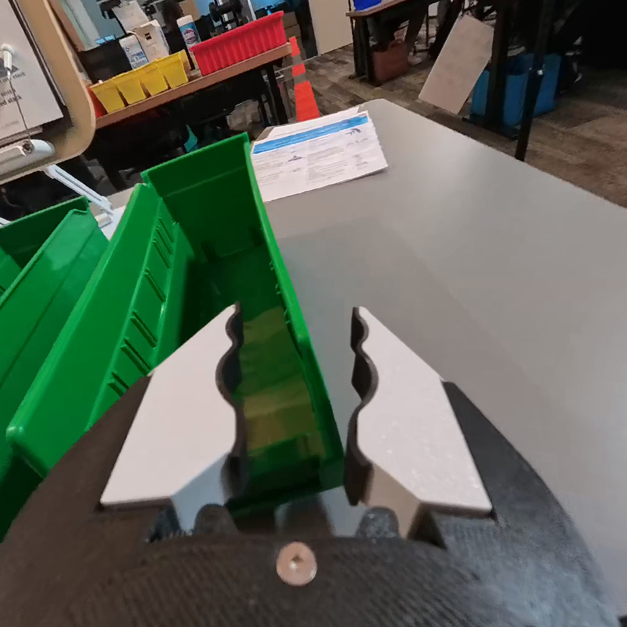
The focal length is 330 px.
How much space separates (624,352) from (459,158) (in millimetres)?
293

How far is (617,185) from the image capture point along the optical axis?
59.07 inches

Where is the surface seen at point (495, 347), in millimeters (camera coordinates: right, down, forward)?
(108, 21, 201)

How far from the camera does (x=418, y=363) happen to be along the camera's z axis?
99 mm

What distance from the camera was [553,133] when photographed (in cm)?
199.5

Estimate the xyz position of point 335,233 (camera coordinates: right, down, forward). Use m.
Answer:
(0.022, -0.080, 0.345)

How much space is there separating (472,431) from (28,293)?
0.26m

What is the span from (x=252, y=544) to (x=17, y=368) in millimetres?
202

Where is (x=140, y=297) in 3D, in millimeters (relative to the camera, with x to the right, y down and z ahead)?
(-108, -9, 200)

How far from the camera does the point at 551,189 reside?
30.7cm

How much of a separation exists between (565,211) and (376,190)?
18.0cm

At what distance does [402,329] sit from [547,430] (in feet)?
0.32

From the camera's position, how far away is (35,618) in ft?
0.14

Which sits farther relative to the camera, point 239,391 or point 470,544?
point 239,391

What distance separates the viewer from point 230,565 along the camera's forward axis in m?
0.05

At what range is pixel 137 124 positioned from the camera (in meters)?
1.64

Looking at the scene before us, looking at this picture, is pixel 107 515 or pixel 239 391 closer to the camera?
pixel 107 515

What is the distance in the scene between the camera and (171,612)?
0.04 meters

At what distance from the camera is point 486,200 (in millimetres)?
319

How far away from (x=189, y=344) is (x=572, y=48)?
3.04m
